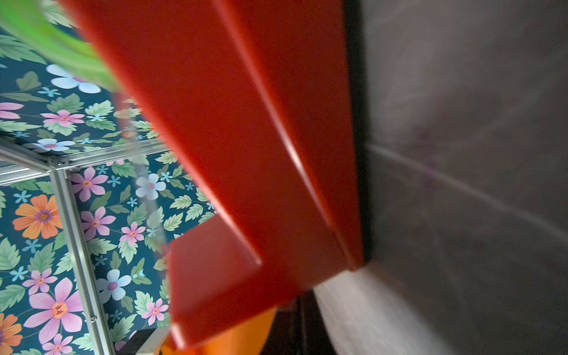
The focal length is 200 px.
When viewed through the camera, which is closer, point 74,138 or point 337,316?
point 337,316

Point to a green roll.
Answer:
[61,52]

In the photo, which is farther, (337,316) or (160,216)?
(160,216)

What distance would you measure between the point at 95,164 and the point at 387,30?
92.4 centimetres

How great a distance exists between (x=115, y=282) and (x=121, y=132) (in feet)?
1.459

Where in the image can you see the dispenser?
[245,138]

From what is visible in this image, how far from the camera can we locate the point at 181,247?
75mm

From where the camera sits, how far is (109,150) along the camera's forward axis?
65.9 cm

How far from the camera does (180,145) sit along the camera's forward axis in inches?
1.66

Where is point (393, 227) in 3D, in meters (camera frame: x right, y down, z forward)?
(0.033, 0.018, 0.067)

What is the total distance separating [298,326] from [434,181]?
64mm

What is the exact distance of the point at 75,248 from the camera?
58.4cm

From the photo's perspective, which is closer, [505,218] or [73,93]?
[505,218]

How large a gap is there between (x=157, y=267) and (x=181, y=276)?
810 mm

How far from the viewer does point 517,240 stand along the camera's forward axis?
0.136 ft

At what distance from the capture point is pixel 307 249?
6.2cm

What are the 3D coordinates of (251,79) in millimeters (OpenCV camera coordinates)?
(-10, -20, 45)

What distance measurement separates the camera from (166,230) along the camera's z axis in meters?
0.710

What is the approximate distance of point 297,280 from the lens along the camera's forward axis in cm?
6.3
